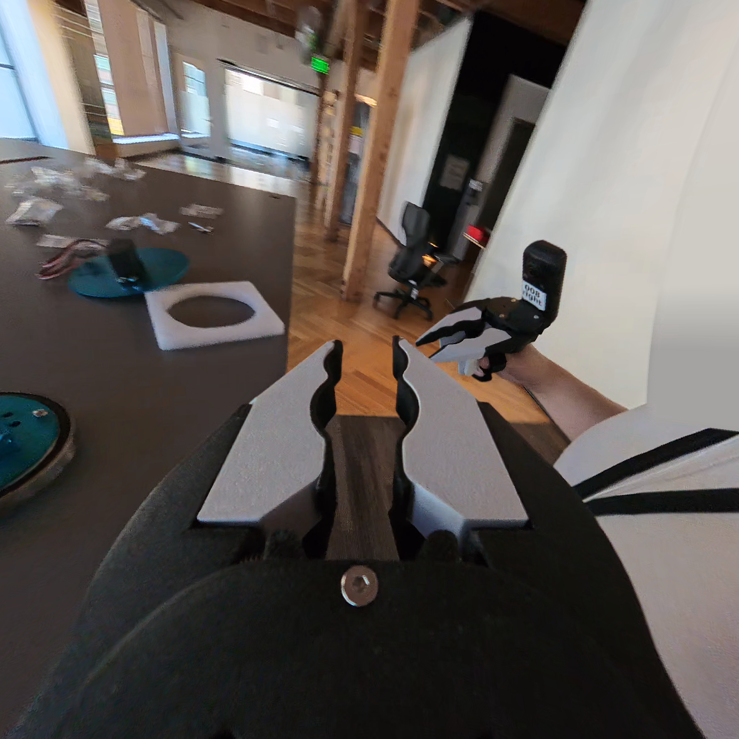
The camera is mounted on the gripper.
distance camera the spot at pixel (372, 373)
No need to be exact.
237 centimeters
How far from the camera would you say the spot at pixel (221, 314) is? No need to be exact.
35 centimeters
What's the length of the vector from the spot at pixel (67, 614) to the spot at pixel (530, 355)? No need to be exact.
45 centimeters
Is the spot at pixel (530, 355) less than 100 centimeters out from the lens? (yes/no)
Yes
